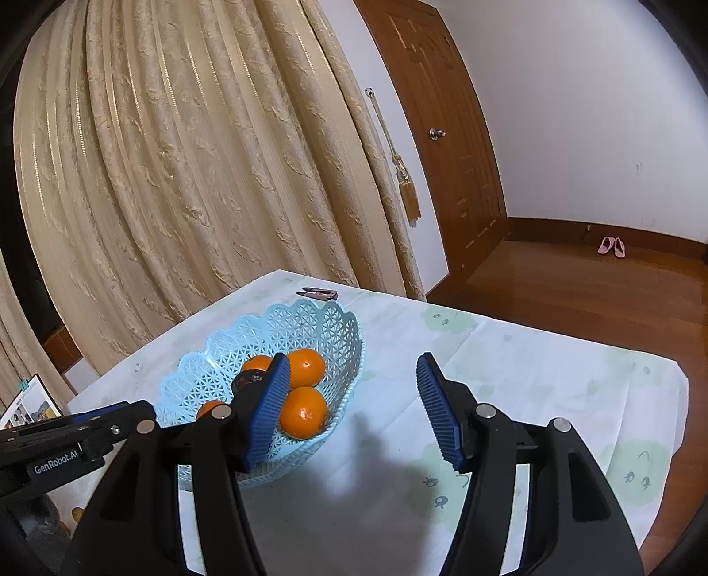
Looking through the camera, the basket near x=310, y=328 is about 26.9 cm away.
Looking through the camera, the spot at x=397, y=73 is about 110.2 cm away.
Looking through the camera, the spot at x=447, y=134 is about 139.7 cm away.
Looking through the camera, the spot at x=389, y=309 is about 31.0 cm away.
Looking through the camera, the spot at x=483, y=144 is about 168.1 cm away.
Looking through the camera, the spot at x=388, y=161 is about 112.8 cm away.
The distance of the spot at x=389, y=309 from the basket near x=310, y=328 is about 9.6 cm.
